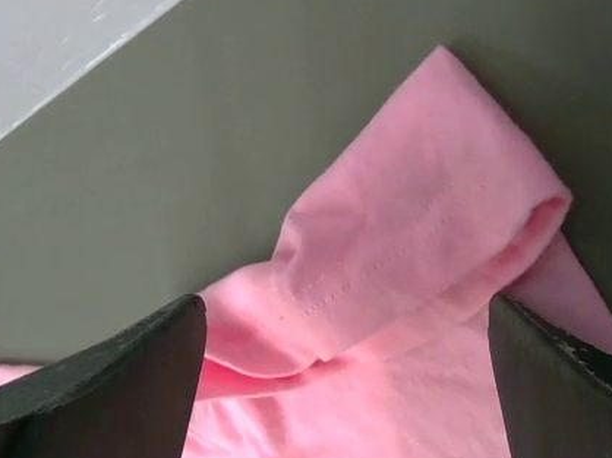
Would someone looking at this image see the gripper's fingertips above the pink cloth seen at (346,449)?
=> yes
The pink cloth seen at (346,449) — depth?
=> around 7.6 inches
